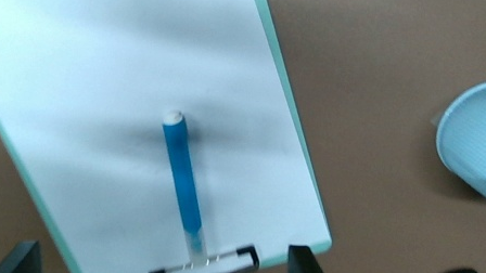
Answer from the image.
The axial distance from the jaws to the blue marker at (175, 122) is 149 millimeters.
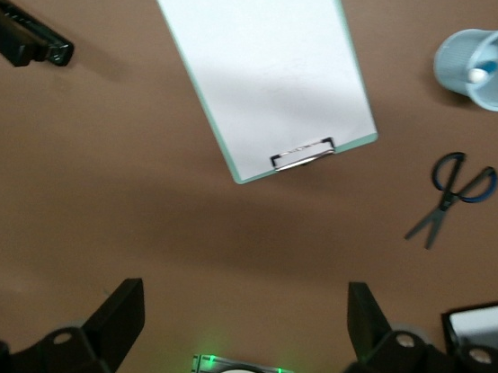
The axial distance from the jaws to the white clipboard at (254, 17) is 319 millimeters.
